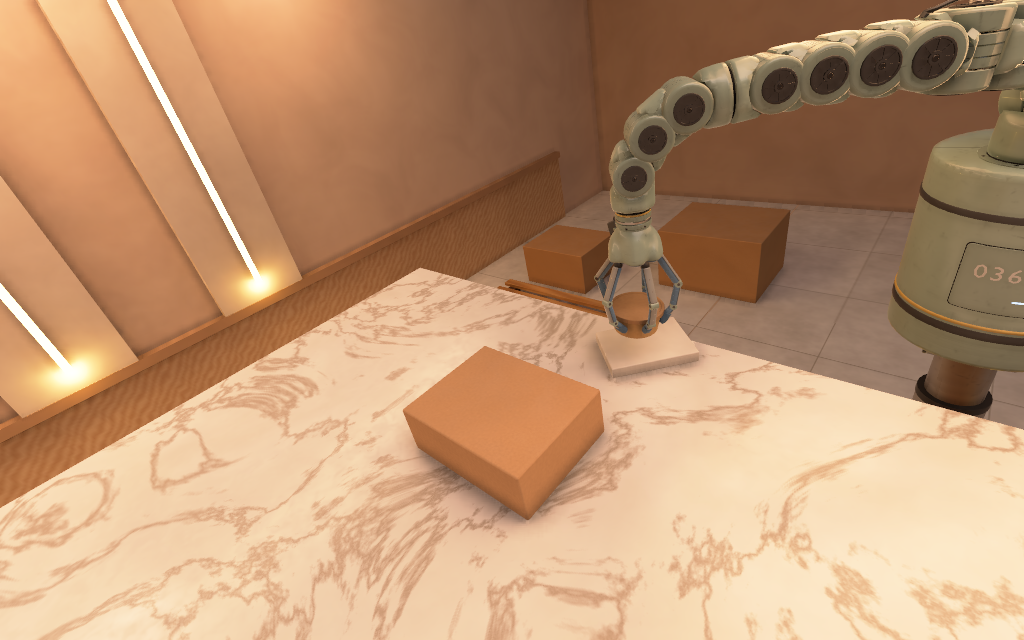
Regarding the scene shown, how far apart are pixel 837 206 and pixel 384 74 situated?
3.362m

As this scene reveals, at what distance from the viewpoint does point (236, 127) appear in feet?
7.660

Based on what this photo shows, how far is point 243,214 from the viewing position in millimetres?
2400

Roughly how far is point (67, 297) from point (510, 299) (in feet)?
6.477

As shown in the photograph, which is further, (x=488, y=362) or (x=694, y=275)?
(x=694, y=275)

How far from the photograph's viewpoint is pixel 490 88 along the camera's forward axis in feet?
11.362

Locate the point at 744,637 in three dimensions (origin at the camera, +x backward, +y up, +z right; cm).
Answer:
(-54.7, -36.8, 26.9)

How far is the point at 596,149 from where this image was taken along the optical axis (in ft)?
15.166

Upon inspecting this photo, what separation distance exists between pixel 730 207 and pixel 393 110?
7.227 feet

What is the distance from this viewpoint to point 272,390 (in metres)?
1.157

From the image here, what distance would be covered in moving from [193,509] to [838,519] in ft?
3.483

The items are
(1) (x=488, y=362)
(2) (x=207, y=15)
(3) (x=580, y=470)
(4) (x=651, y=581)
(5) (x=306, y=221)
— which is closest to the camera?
(4) (x=651, y=581)

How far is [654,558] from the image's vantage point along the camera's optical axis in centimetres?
64.2

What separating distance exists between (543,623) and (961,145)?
103.4 centimetres

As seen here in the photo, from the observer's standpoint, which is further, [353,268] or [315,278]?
[353,268]

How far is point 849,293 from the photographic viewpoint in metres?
2.642

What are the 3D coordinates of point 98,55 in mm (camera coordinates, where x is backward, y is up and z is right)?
(-1880, 1053, -1647)

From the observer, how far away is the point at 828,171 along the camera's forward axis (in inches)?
137.33

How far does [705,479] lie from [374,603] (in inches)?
20.43

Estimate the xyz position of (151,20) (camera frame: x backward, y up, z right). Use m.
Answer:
(-1.971, 1.251, -1.505)

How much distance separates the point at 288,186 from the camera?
2581mm

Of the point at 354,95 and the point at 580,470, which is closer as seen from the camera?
the point at 580,470

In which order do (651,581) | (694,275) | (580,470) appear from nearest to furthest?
(651,581) → (580,470) → (694,275)
